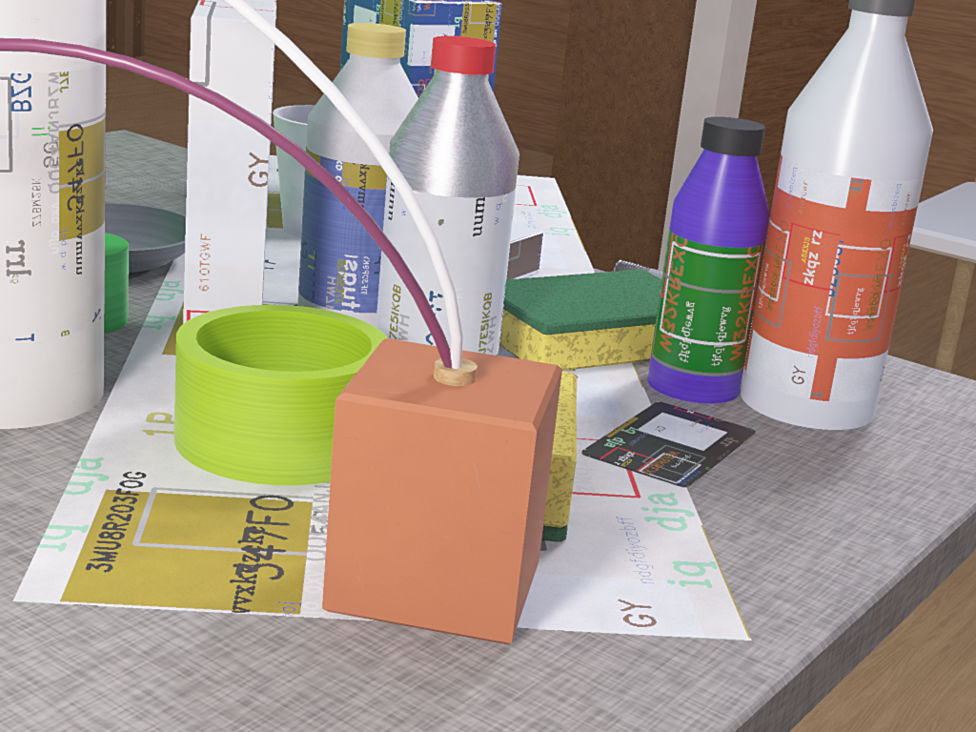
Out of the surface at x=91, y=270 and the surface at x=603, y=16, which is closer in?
The surface at x=91, y=270

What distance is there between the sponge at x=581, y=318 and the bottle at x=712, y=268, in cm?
8.0 centimetres

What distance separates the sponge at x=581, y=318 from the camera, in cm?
77.5 centimetres

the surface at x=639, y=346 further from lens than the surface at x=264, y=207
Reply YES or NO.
YES

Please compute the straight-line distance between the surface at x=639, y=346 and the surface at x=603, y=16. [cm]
232.8 centimetres

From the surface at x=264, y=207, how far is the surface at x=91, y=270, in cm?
8.5 centimetres

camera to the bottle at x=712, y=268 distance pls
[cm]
73.0 centimetres

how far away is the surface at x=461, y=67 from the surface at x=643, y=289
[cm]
20.0 centimetres

